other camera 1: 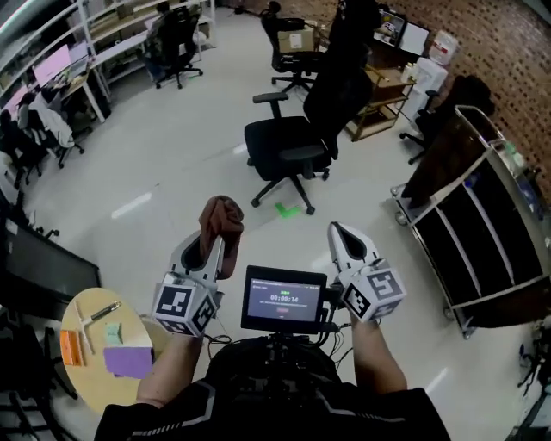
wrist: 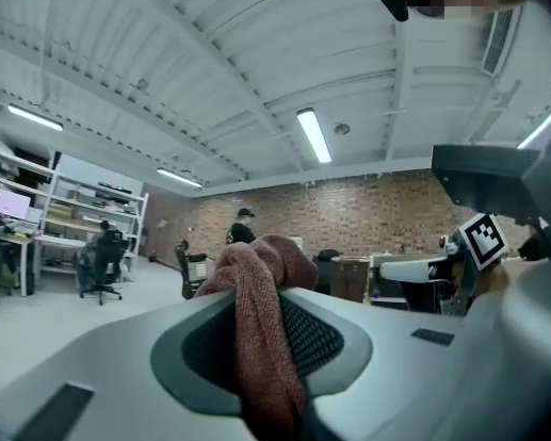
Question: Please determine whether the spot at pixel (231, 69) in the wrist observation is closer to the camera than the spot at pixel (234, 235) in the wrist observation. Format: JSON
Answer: {"estimate": true}

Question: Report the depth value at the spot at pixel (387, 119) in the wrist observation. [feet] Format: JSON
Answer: {"estimate_ft": 8.7}

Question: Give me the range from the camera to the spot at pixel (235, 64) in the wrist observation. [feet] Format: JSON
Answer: {"estimate_ft": 6.0}

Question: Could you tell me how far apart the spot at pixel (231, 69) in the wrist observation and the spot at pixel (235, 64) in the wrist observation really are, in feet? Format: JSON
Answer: {"estimate_ft": 0.4}

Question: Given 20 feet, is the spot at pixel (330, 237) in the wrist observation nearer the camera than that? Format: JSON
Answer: {"estimate": true}

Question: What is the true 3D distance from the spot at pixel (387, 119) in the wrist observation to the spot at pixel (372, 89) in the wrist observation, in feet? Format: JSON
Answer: {"estimate_ft": 2.8}

